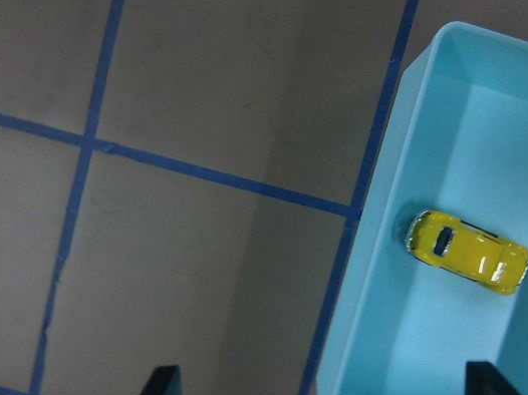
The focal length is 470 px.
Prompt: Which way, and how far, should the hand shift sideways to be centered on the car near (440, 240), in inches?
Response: 4.5 to the right

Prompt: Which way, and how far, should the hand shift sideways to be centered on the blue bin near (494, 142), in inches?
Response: 6.6 to the right

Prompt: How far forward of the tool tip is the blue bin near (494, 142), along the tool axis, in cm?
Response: 25.7

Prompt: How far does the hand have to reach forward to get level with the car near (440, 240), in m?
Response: 0.227

